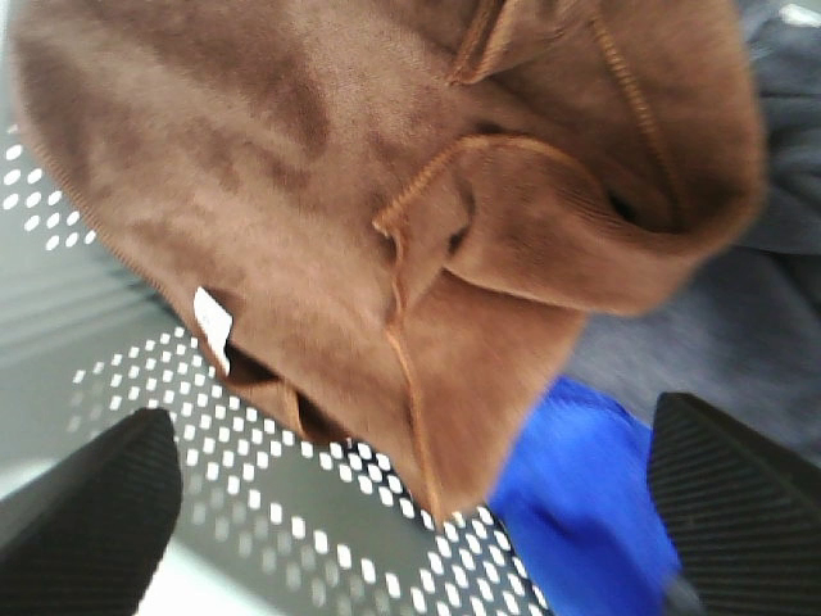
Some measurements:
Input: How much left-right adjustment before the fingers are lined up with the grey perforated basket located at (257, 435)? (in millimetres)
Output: Left 63mm
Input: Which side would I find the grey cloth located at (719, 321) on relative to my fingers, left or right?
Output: Right
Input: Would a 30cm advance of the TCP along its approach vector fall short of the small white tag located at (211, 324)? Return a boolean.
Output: False
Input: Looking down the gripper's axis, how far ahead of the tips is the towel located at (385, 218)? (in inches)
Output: Approximately 3.3in
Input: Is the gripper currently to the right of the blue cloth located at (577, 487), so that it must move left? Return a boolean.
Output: False
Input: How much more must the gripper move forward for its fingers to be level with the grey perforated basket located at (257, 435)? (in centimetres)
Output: Approximately 13.2cm
